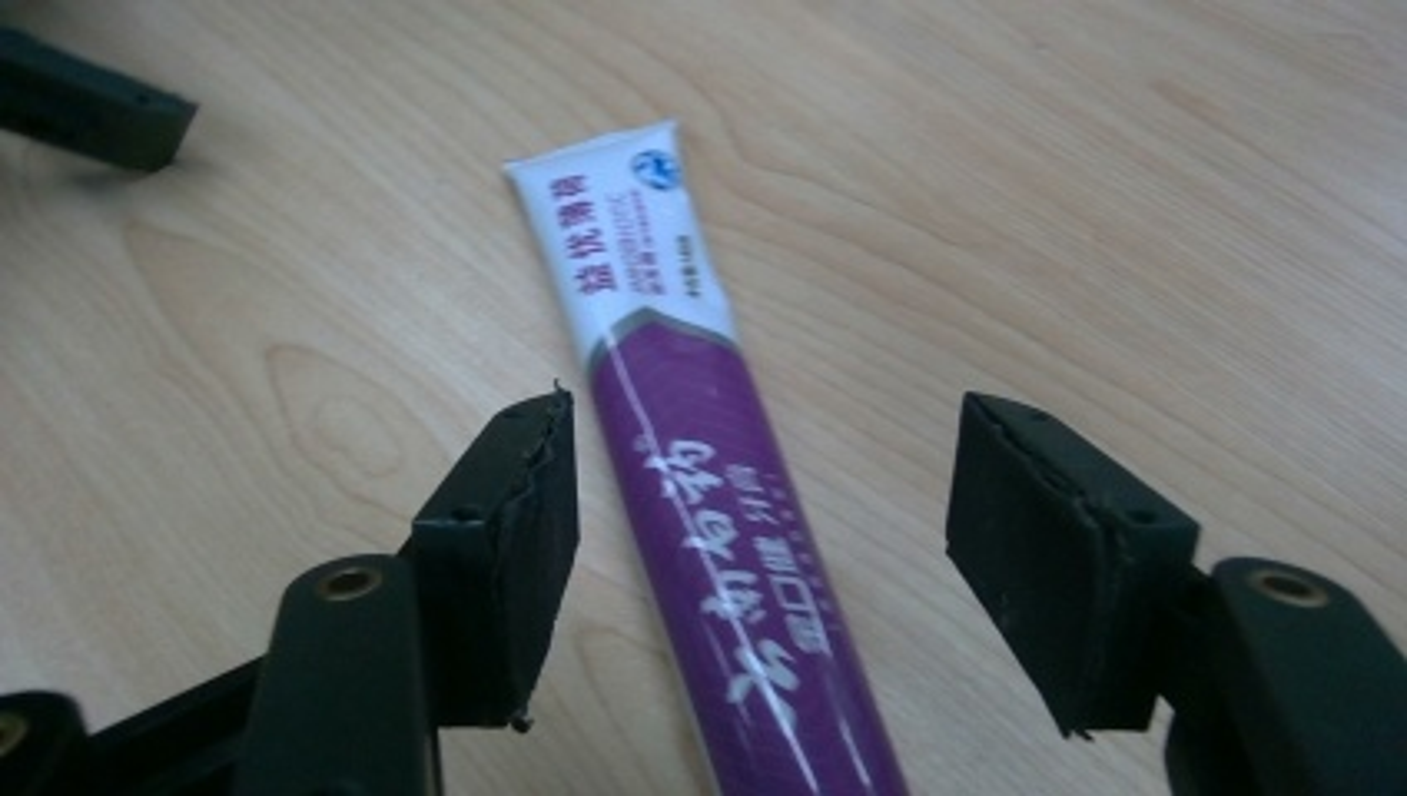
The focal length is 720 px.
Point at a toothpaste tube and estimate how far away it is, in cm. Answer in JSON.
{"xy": [758, 638], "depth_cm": 12.0}
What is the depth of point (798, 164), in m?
0.195
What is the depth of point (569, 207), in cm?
16.6
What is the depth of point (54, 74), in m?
0.157
